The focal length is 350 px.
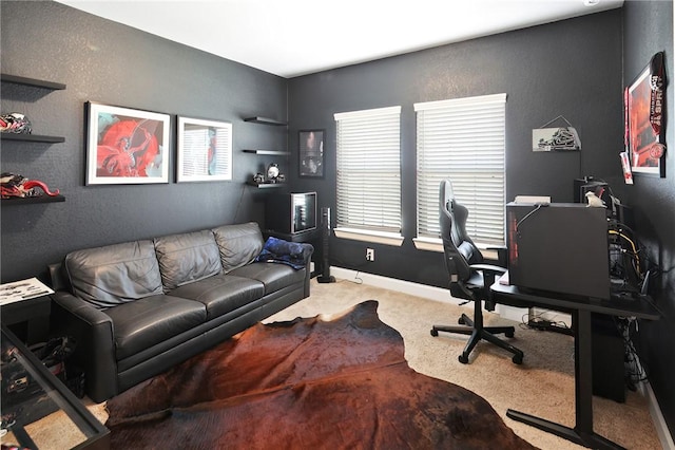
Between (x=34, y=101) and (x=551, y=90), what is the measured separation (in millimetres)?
4311

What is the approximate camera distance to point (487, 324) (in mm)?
3312

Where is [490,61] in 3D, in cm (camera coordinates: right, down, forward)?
(154, -163, 354)

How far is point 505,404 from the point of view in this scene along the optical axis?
218 cm

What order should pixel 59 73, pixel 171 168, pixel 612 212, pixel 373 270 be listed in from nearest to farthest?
pixel 612 212, pixel 59 73, pixel 171 168, pixel 373 270

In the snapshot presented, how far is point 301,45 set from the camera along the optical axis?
379cm

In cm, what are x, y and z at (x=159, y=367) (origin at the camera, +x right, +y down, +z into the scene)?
(-125, 100, 249)

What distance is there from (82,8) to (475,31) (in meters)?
3.48

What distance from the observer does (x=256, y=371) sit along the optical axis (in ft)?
8.25

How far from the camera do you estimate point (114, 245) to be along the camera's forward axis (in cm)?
300

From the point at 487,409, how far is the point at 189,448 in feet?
5.54

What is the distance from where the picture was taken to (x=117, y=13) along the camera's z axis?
2.99 m

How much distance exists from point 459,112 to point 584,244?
2.36 m

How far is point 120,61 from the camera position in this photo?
10.5 feet

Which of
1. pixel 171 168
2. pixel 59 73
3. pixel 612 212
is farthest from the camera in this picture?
pixel 171 168

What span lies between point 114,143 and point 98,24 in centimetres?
100

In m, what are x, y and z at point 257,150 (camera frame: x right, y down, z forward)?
(-1.01, -0.95, 4.50)

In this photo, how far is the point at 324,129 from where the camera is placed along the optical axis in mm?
4746

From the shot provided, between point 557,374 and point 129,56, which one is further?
point 129,56

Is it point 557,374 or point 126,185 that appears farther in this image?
point 126,185

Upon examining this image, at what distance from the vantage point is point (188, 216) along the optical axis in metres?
3.84

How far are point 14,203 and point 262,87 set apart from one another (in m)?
3.02

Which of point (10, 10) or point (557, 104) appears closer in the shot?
point (10, 10)
